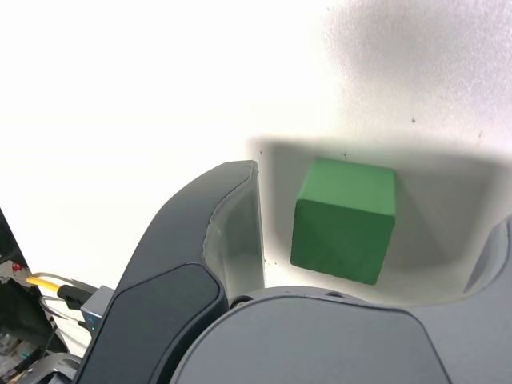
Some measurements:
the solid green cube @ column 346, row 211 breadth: 0.039 meters
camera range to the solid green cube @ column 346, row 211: 0.123 meters
